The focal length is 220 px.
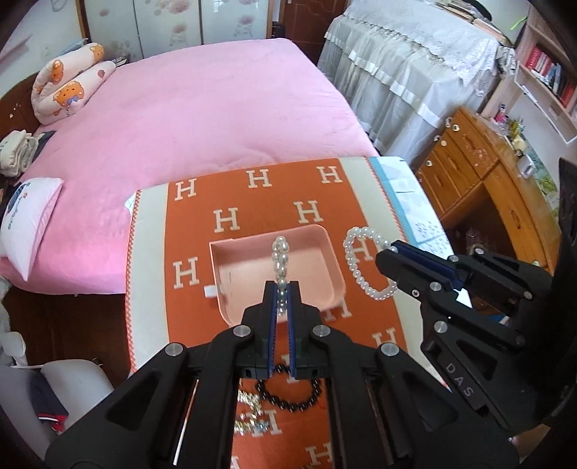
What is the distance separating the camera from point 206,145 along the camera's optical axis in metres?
0.649

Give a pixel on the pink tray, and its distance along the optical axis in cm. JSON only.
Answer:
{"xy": [334, 285], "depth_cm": 33.0}

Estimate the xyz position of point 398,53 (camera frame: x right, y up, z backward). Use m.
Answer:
(0.698, 1.049, -0.894)

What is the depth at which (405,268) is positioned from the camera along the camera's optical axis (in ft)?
0.391

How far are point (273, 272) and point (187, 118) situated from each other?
0.705m

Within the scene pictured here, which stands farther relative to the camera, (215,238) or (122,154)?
(122,154)

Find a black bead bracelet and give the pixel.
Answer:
(289, 395)

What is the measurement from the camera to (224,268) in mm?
341

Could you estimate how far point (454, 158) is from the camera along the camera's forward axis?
33.42 inches

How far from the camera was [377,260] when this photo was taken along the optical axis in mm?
139

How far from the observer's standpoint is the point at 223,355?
6.5 centimetres

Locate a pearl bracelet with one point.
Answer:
[361, 269]

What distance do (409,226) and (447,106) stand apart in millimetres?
999

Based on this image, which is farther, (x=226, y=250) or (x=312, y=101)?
(x=312, y=101)

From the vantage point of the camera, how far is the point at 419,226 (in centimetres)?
41.6

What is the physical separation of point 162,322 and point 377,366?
0.335 m

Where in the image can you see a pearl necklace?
(280, 254)

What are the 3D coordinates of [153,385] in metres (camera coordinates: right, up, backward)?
(-0.042, -0.052, -0.049)

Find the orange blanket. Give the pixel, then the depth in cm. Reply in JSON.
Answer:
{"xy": [188, 307], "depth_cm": 30.7}

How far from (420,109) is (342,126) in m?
0.587

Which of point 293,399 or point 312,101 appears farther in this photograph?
point 312,101

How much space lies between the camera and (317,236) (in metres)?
0.352
